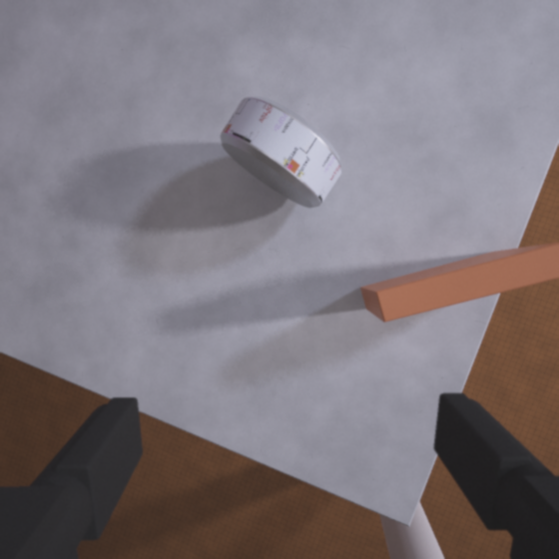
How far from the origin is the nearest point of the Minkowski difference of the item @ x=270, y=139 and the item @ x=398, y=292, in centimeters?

6.8

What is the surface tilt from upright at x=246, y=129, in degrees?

67

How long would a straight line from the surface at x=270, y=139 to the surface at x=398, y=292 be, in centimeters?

11.8

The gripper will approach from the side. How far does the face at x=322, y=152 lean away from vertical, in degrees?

46

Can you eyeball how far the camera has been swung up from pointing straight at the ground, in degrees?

7

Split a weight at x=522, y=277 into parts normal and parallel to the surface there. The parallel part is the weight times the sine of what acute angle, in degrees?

0

